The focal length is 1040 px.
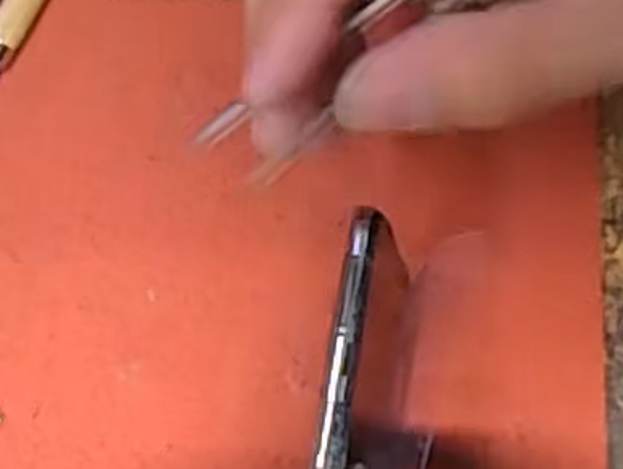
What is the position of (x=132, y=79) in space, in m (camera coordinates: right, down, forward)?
(-0.057, -0.049, 0.326)

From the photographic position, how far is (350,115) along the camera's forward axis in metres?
0.208

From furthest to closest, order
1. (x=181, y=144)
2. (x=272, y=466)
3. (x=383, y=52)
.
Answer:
(x=181, y=144) > (x=272, y=466) > (x=383, y=52)

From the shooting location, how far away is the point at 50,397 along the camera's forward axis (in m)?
0.292

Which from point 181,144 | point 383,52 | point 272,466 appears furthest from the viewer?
point 181,144

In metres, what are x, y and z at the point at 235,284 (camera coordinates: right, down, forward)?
(-0.022, 0.014, 0.302)

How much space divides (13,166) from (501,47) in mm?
168

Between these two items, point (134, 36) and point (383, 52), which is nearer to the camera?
point (383, 52)

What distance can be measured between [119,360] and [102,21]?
4.41 inches

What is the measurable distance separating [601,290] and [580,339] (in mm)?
16

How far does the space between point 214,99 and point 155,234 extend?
4.8cm

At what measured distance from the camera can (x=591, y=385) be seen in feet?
0.977

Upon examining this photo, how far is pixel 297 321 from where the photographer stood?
0.299m

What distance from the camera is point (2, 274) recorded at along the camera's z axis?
30.3cm

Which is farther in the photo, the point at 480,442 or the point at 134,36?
the point at 134,36

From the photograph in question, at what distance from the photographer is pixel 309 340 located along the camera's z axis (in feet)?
0.976

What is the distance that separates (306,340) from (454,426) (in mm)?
46

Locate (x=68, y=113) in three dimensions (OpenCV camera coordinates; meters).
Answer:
(-0.077, -0.038, 0.322)

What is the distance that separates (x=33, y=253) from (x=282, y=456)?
0.310 ft

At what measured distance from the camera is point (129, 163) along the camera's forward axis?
317 mm

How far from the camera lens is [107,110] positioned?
0.322m

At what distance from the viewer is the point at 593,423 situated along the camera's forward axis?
0.965ft

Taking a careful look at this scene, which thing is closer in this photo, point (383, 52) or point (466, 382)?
point (383, 52)
